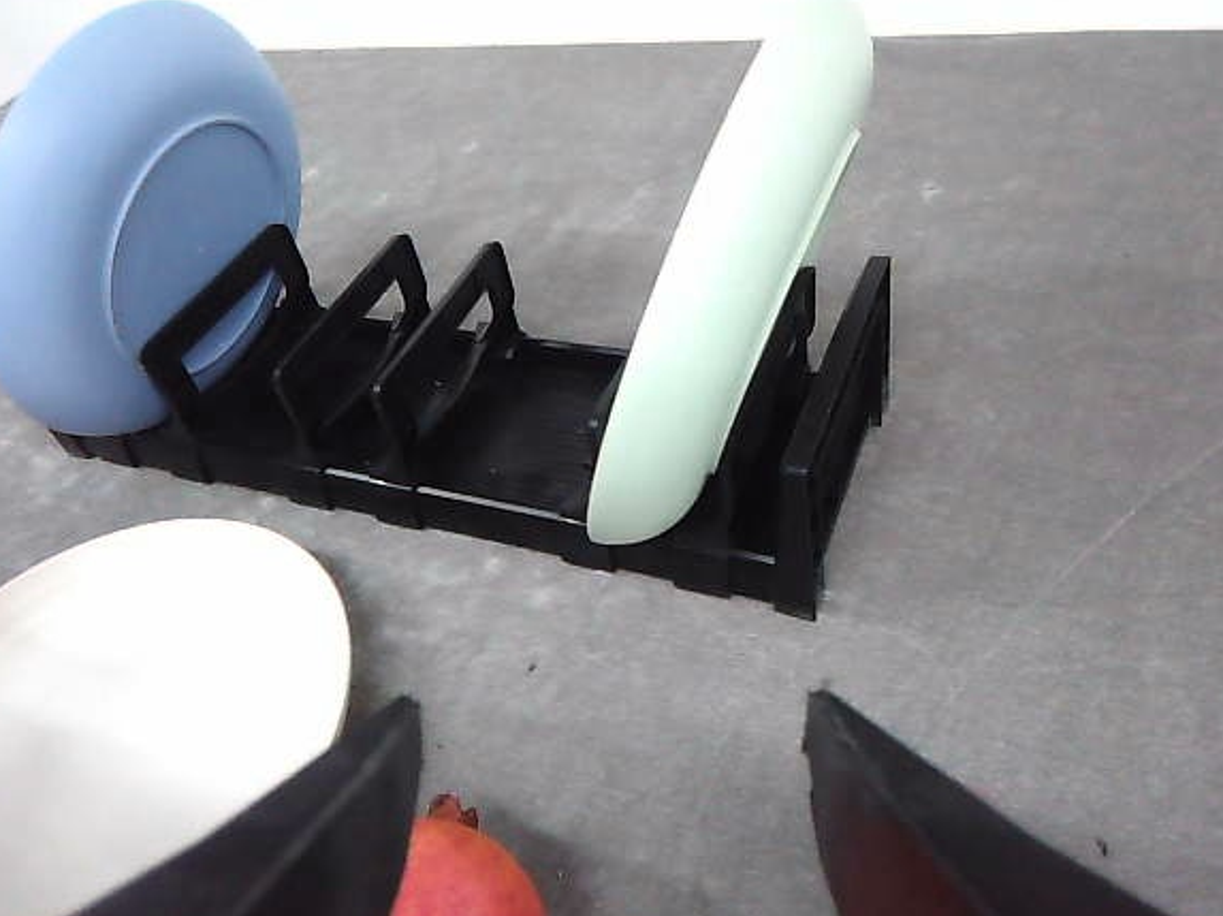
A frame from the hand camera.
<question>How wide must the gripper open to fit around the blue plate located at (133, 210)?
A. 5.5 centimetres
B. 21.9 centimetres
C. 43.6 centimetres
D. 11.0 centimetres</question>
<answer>D. 11.0 centimetres</answer>
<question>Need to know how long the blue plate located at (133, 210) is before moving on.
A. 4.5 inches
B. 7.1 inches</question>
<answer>B. 7.1 inches</answer>
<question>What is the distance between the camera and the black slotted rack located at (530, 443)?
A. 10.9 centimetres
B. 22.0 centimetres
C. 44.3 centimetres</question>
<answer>C. 44.3 centimetres</answer>
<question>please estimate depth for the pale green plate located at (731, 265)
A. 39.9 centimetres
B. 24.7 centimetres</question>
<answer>B. 24.7 centimetres</answer>
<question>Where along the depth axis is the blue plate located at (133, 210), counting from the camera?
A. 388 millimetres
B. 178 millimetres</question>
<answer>A. 388 millimetres</answer>
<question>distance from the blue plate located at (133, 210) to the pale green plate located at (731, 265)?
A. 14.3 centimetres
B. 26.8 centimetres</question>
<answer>B. 26.8 centimetres</answer>
